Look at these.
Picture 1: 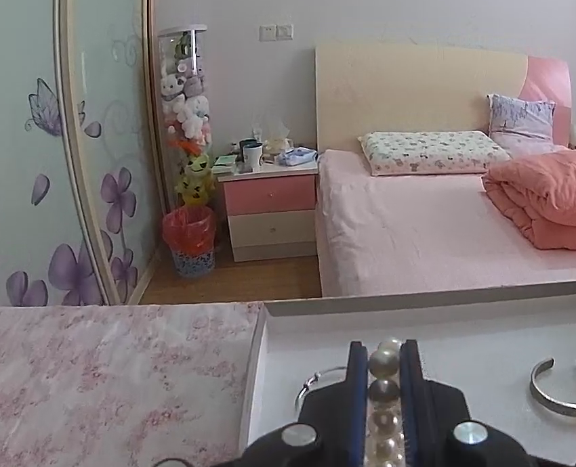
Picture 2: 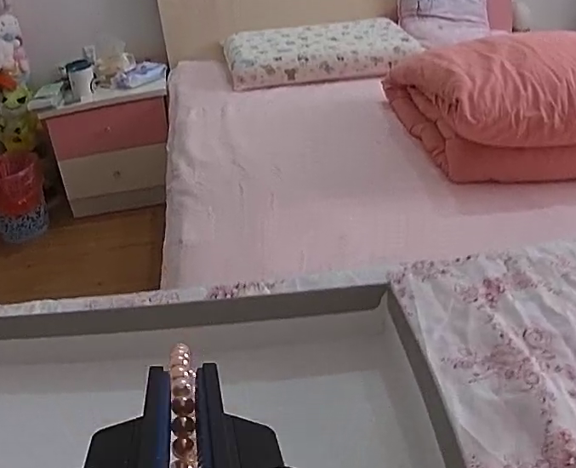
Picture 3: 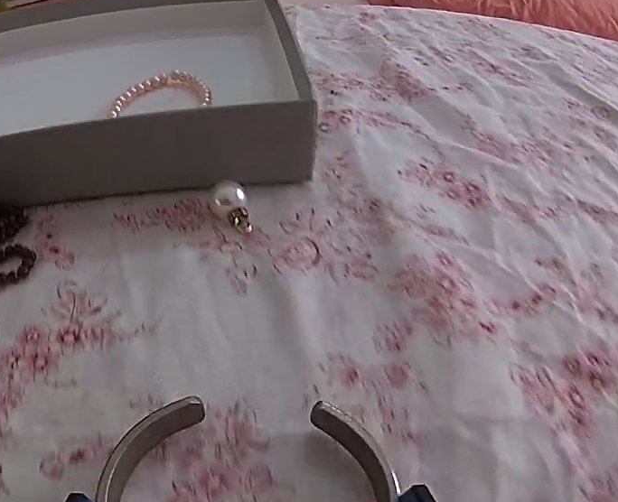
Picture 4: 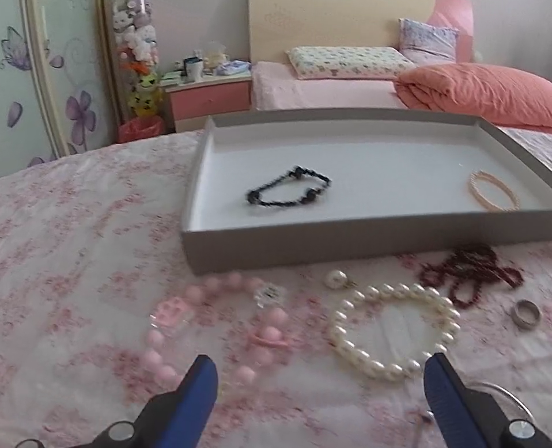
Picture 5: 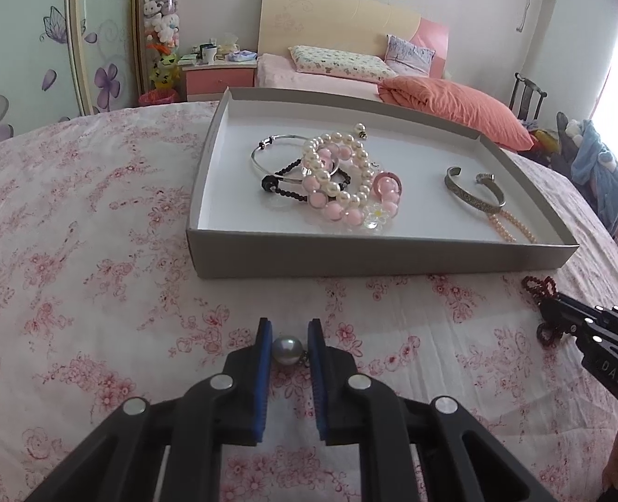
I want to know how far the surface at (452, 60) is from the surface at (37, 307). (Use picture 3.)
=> Best guess: 28.8 cm.
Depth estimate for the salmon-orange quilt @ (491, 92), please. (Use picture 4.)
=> 104.6 cm, roughly.
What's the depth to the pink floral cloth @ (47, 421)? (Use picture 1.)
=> 28.4 cm from the camera.
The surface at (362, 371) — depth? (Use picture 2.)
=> Approximately 25.1 cm.
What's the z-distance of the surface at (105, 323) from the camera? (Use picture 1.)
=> Looks like 41.2 cm.
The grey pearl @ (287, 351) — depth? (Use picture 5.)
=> 11.5 cm from the camera.
